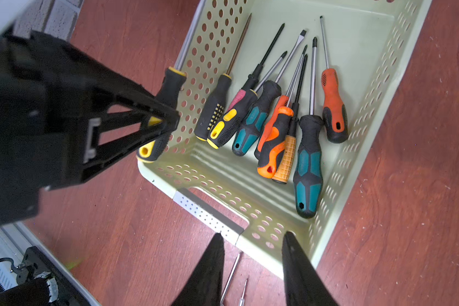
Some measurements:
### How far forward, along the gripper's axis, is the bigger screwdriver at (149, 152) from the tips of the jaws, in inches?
3.6

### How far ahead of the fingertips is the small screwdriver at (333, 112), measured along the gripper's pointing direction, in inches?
5.5

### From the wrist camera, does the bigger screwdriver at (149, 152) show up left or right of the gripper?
left

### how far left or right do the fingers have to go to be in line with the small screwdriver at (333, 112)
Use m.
right by 0.086

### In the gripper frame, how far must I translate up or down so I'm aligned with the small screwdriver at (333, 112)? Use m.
up by 0.020

